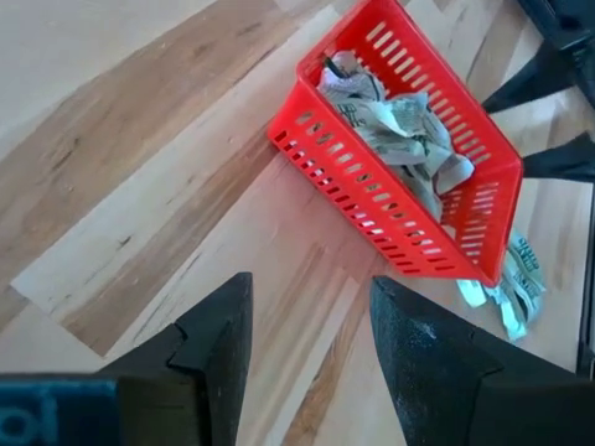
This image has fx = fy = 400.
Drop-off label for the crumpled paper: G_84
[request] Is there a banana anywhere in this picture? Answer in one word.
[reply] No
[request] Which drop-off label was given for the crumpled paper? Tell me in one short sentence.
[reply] The drop-off label for the crumpled paper is G_84.
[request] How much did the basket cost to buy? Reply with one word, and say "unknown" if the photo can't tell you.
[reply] Unknown
[request] Can you tell how much farther the camera is from pixel x=552, y=229 than from the bin @ x=402, y=186, in cm? Roughly is fine.
[reply] 21 centimetres
[request] Where along the depth axis is pixel x=593, y=211, counting from the camera, in cm? Roughly is fine.
[reply] 48 centimetres
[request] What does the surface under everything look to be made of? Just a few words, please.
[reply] Wood or wood-look planks
